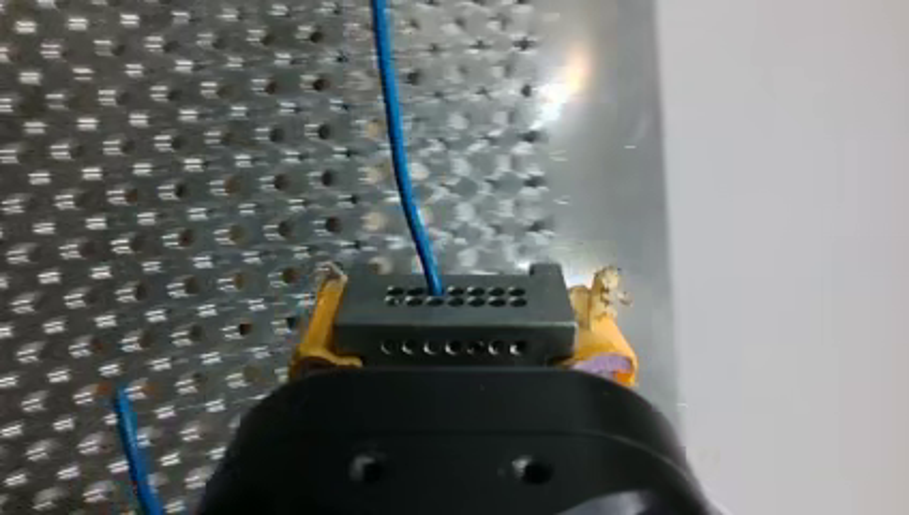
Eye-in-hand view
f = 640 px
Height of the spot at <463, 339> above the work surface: 17.1 centimetres
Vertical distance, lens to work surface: 27.9 centimetres
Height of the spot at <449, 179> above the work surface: 0.0 centimetres
